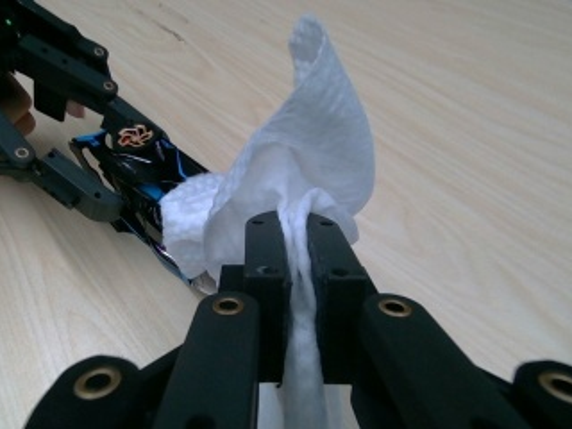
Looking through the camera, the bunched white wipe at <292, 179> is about 4.3 in away.
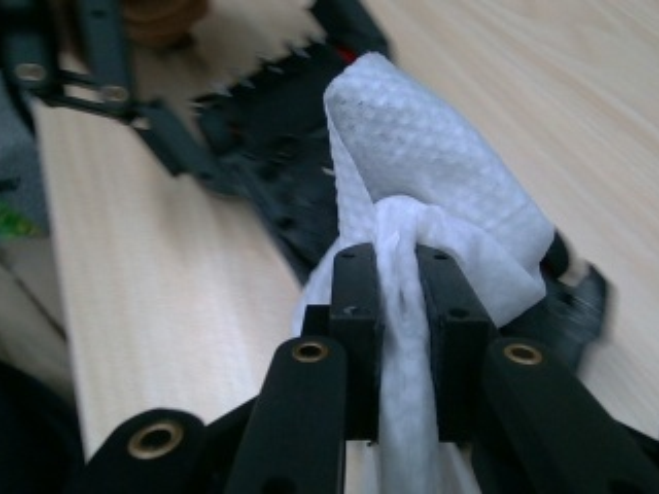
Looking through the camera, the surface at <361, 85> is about 3.9 in away.
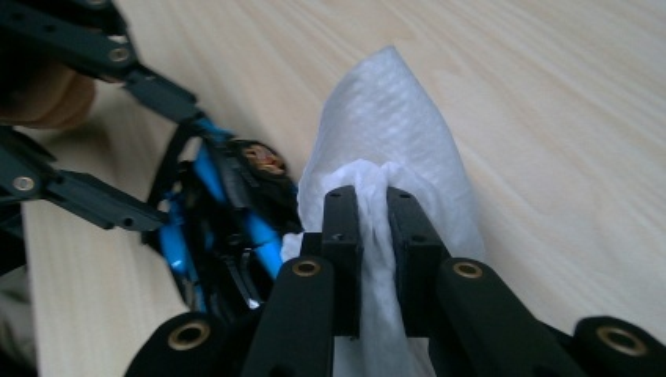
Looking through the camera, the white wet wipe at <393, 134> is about 3.7 in away.
